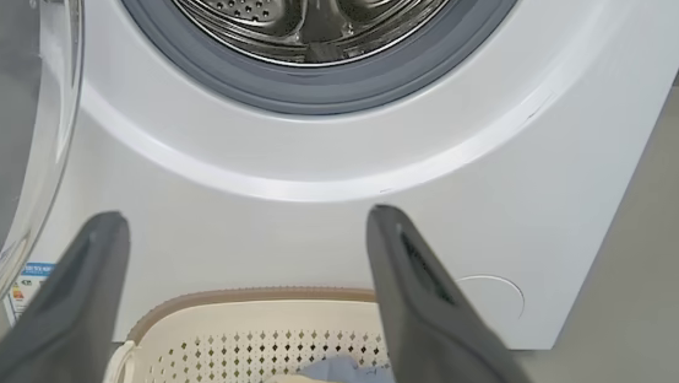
Query: How far does the camera sit from the spot at pixel column 315, row 252?
Result: 57.6 centimeters.
Query: Which one's nearer, the spot at pixel column 575, row 321 or the spot at pixel column 433, row 161?
Result: The spot at pixel column 433, row 161.
Query: What's the distance from my viewpoint to the spot at pixel column 146, row 166?
Result: 49.3 centimeters.
Query: Tell me the distance from the camera to the spot at pixel column 533, row 93.
Result: 51.0 centimeters.
Query: Camera distance of the spot at pixel column 363, row 314?
Result: 57.6 centimeters.
Query: Tell me the distance from the viewpoint to the spot at pixel column 609, row 242.
Result: 89.2 centimeters.
